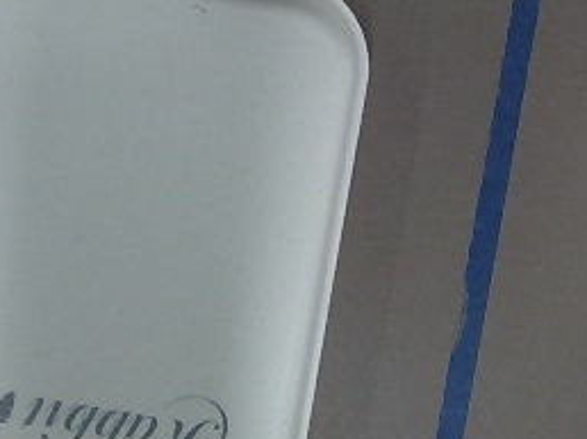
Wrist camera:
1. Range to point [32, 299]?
40.2 cm
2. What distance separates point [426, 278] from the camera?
39.2 cm
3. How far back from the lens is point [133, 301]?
39.9 cm
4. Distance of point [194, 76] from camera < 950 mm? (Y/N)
Y
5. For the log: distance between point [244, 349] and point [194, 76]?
10.3 cm
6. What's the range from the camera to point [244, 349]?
39.8 cm
